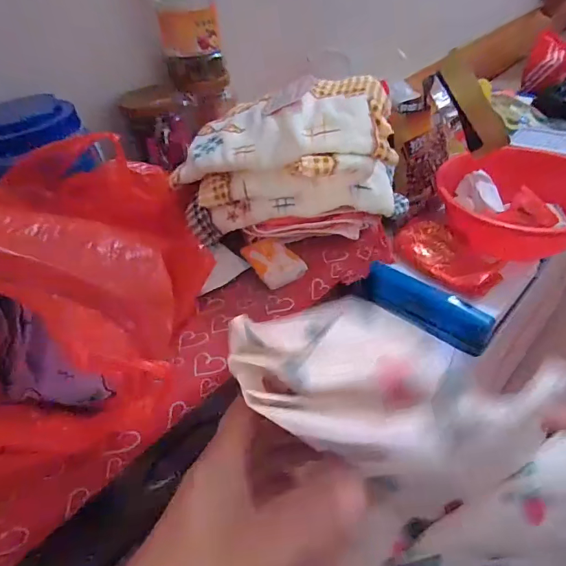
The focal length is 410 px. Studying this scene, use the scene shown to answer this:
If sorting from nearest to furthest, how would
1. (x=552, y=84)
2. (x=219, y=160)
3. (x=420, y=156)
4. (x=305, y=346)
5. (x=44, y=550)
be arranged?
(x=305, y=346) → (x=44, y=550) → (x=219, y=160) → (x=420, y=156) → (x=552, y=84)

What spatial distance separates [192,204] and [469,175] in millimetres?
650

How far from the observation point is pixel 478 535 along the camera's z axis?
0.769ft

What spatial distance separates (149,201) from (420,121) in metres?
0.547

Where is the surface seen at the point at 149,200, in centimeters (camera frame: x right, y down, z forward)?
(-16.3, -10.1, 50.1)

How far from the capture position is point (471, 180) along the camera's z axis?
88.5 centimetres

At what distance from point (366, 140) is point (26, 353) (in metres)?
0.401

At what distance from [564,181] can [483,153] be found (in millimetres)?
175

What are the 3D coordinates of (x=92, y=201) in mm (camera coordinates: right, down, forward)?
(-217, -93, 468)

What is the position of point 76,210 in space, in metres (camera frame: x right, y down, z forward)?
(-0.228, -0.080, 0.452)

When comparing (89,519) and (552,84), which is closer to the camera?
(89,519)

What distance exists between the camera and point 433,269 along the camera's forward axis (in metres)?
0.766

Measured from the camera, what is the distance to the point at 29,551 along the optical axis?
342mm

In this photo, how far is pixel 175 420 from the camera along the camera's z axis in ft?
1.354

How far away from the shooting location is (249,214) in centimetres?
50.7

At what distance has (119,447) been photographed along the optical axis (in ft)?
1.267

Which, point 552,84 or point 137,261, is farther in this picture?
point 552,84

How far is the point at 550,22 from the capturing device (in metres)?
1.629

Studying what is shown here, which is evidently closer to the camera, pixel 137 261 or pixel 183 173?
pixel 137 261

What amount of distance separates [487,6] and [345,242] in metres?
1.578

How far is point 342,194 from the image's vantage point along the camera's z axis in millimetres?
499

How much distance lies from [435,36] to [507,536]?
1.774 meters

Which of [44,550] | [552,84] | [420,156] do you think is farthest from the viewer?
[552,84]
